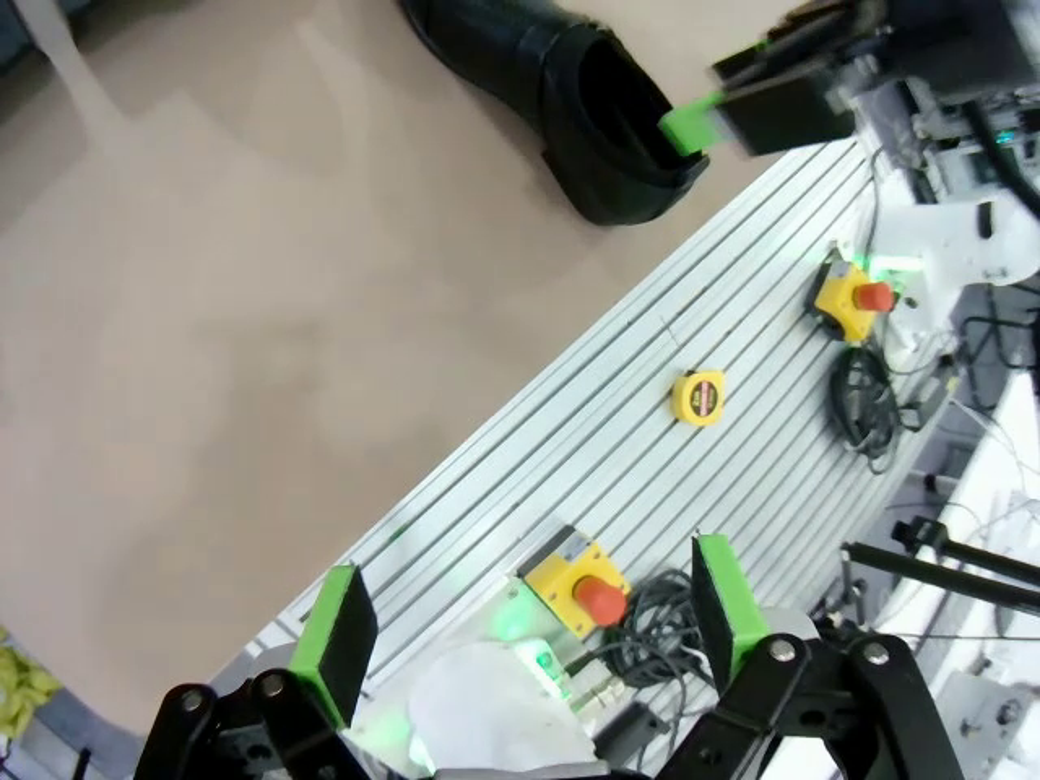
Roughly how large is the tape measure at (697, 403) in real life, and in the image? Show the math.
Actual size ≈ 5.6 cm
Edge pixels: (697, 372), (697, 424)
Size in pixels = 424 - 372 = 52 px
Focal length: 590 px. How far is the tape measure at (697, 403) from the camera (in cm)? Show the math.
Depth = focal length × actual size / size in pixels = 590 × 5.6 / 52 = 63.5 cm
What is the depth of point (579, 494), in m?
0.594
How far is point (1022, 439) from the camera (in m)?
0.859
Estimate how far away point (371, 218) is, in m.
0.352
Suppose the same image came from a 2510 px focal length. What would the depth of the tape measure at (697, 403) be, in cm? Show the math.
Depth = focal length × actual size / size in pixels = 2510 × 5.6 / 52 = 270.3 cm
